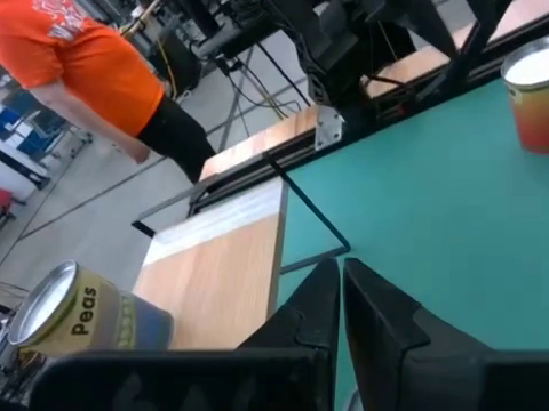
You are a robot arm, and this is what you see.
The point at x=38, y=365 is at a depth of 251 cm.
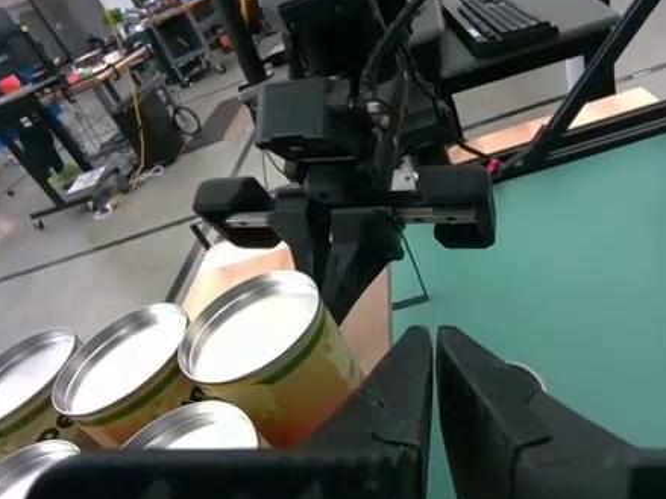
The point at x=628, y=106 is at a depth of 71 cm.
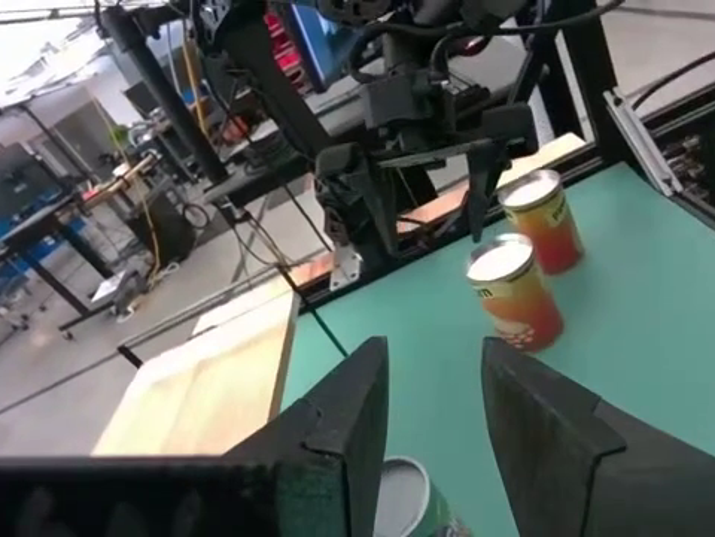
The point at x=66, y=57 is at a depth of 480 cm.
